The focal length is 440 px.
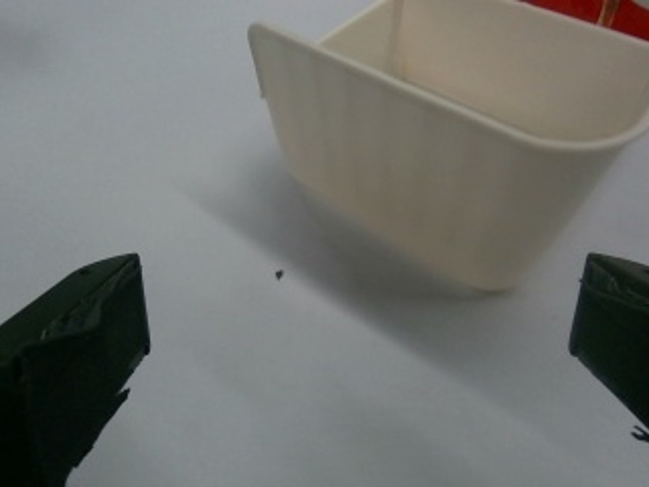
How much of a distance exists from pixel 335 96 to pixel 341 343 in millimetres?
97

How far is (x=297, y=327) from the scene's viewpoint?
0.187 m

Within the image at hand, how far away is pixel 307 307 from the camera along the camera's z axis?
19.2 cm

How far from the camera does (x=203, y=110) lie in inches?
10.83

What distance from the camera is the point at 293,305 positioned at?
193 mm

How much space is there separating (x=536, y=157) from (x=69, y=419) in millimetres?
120

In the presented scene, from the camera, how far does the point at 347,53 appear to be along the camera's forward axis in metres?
0.235

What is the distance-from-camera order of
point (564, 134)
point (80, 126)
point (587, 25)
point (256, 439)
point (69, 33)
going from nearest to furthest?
point (256, 439) < point (587, 25) < point (564, 134) < point (80, 126) < point (69, 33)

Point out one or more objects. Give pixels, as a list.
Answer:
- red bag [639, 17]

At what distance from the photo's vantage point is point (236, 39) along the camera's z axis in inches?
12.71

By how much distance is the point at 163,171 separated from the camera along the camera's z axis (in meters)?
0.245

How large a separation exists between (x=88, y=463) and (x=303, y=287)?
105 millimetres

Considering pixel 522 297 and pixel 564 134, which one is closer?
pixel 522 297

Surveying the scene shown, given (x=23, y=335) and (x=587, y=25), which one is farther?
(x=587, y=25)

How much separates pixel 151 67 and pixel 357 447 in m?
0.280

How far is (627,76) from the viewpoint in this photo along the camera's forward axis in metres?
0.188

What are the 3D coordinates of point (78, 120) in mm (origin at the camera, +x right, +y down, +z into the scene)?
(-157, -78, 277)

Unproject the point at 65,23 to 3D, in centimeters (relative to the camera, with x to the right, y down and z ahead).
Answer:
(-20.9, -17.8, 35.1)
